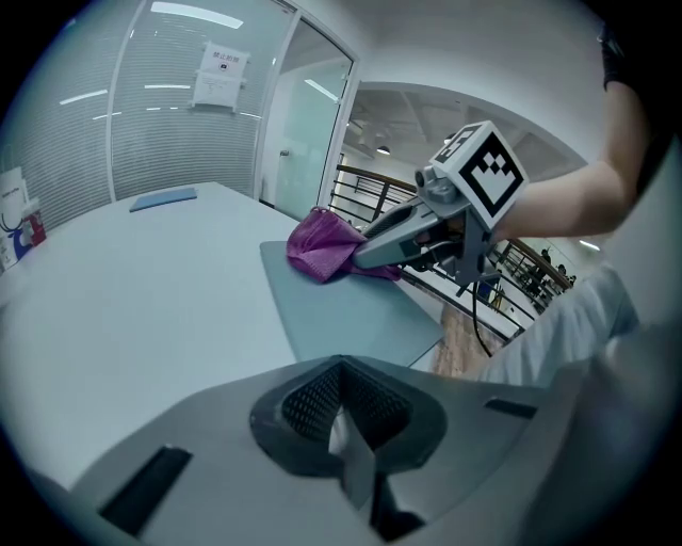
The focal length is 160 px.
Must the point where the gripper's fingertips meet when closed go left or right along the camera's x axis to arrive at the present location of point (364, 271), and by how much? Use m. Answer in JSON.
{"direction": "right", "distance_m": 0.025}

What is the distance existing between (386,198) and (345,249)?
1977 millimetres

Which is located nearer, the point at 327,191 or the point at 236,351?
the point at 236,351

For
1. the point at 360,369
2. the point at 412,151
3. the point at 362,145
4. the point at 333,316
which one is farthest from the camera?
the point at 362,145

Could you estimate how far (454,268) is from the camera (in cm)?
16.7

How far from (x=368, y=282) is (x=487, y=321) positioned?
2106 mm

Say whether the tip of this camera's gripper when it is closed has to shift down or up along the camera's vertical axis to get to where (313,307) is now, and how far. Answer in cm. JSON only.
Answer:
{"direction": "up", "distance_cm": 2.1}

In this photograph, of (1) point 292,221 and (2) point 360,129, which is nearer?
(1) point 292,221

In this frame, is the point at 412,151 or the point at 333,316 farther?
the point at 412,151

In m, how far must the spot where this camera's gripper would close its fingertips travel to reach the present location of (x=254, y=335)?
0.080

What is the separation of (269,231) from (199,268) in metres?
0.145

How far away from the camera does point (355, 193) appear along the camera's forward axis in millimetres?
2226

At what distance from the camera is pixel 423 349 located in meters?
0.143

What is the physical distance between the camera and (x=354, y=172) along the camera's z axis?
1.873 meters

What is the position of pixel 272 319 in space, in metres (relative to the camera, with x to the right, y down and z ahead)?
(-0.062, 0.040, 0.137)

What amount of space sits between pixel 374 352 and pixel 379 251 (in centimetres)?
10.0

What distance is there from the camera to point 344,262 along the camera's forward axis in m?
0.199

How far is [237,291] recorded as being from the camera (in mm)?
151

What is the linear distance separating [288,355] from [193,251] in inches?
8.21

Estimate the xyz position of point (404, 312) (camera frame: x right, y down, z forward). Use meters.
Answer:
(0.076, 0.045, 0.180)

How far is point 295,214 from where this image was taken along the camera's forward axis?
243.1 centimetres

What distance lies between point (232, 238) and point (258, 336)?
194mm

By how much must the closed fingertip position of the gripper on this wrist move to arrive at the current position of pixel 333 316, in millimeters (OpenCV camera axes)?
(-15, -13, 43)

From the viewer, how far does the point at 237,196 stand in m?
0.445

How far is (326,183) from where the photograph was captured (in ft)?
6.391

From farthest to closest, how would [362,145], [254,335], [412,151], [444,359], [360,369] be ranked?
[362,145]
[412,151]
[444,359]
[254,335]
[360,369]

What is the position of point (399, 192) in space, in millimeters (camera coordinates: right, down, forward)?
(775, -1084, 1909)
